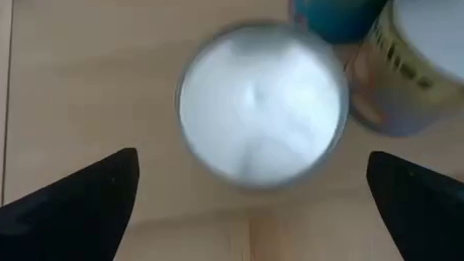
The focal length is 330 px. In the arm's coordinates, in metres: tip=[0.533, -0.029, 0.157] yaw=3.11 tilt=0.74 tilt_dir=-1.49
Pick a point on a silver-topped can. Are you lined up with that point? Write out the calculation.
Silver-topped can: pixel (259, 103)
Where the gripper would land if lowered straight down: (262, 177)
Offset right in the picture: about 0.000 m
Offset up in the picture: about 0.028 m
Picture right, in the arm's axes = (cos(yaw), sin(yaw)) = (cos(3.11), sin(3.11)) = (-1.000, 0.032)
Picture up, in the arm's axes = (-sin(yaw), cos(yaw)) = (-0.032, -1.000)
Move = offset right * picture right + offset up * picture up = 0.000 * (-1.000, 0.032) + 0.028 * (-0.032, -1.000) = (-0.001, -0.028) m
Goal = tip + move = (0.533, -0.029) + (-0.001, -0.028) = (0.532, -0.057) m
Distance to move = sqrt((-0.001)^2 + (-0.028)^2) = 0.028 m
Lined up (within 0.02 m)? 0.028 >= 0.02, so no
